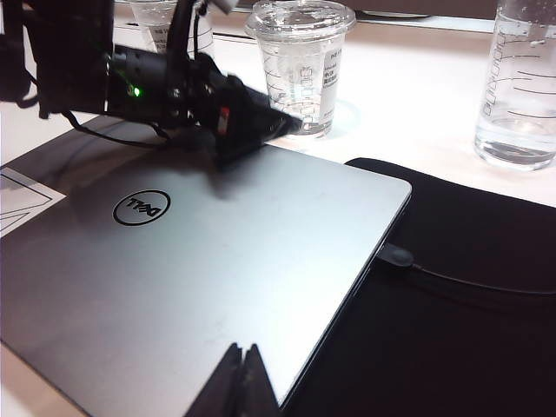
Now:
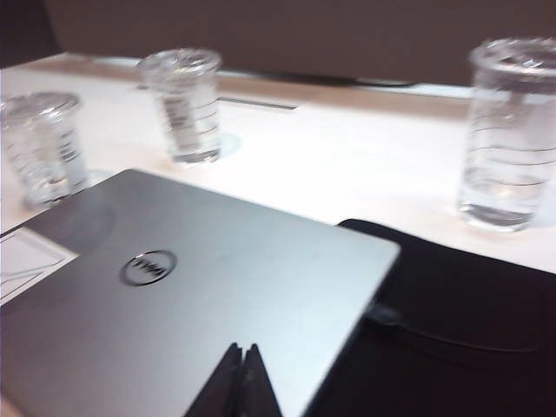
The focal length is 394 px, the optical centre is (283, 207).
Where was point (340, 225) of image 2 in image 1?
[348, 163]
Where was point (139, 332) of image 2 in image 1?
[134, 273]
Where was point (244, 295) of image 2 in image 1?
[245, 236]
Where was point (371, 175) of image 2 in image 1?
[380, 113]
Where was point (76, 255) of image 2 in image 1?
[63, 196]
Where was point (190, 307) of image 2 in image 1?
[188, 247]
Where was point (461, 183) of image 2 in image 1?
[480, 119]
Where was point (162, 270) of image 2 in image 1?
[157, 210]
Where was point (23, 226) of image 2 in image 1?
[8, 166]
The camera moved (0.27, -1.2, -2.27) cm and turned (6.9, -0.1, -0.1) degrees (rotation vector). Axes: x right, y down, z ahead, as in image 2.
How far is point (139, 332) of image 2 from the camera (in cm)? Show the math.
Same point in image 1: (134, 273)
Lens distortion: small
Without the rotation = (134, 273) rotated by (-6.9, 0.1, 0.1) degrees = (130, 323)
Shift in x = 130 - 139 = -9 px, too small to triangulate
Estimated depth ≈ 25.6 cm
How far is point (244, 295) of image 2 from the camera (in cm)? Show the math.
Same point in image 1: (245, 236)
Lens distortion: small
Without the rotation = (245, 236) rotated by (-6.9, 0.1, 0.1) degrees = (245, 284)
Shift in y = 284 - 295 = -11 px
Pixels from centre = 284 - 207 = 77 px
Depth = (focal length * move down - pixels from centre * move ahead) / shift = (394 * (-1.2) - 77 * (-2.27)) / (-11) = (-472.8 - (-174.79)) / (-11) = -298.01 / (-11) = 27.1 cm
